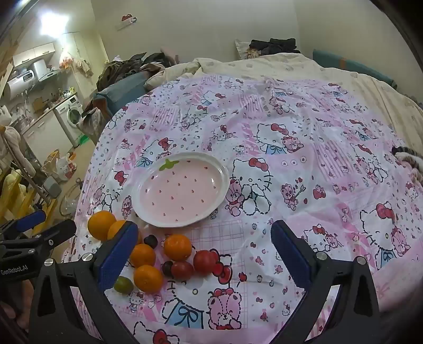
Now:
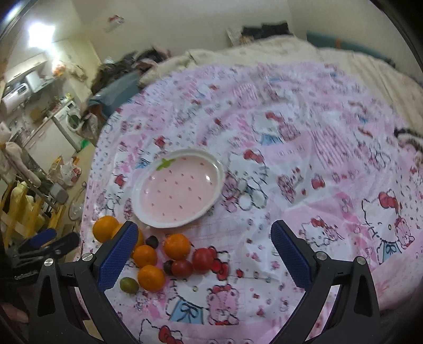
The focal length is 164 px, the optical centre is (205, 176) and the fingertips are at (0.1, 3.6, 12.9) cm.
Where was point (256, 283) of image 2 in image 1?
[260, 287]
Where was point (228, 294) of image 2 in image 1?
[230, 297]
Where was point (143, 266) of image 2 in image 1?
[140, 266]
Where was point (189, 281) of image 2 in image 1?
[189, 283]
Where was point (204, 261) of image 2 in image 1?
[205, 264]
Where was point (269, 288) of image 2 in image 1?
[272, 292]
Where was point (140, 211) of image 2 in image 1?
[139, 209]
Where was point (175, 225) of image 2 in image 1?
[176, 226]
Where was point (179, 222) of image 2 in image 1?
[180, 223]
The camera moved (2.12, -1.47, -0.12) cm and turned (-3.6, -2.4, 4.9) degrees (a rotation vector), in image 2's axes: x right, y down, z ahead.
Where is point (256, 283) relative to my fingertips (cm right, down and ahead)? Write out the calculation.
In image 1: (260, 287)
Lens distortion: too large to triangulate
Estimated depth: about 17.2 cm
Right of the camera: about 6.8 cm
Down from the camera: about 14.0 cm
Offset = (right, down, depth) - fingertips = (6.8, 14.0, 17.2) - (0.1, 3.6, 12.9) = (6.7, 10.4, 4.3) cm
Would the fingertips close on that exact spot? no
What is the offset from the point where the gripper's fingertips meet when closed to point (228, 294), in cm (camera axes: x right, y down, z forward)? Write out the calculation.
In image 1: (230, 297)
Lens distortion: too large to triangulate
Estimated depth: about 17.4 cm
Right of the camera: about 3.1 cm
Down from the camera: about 15.7 cm
Offset = (right, down, depth) - fingertips = (3.1, 15.7, 17.4) - (0.1, 3.6, 12.9) = (3.0, 12.1, 4.5) cm
Would the fingertips close on that exact spot? no
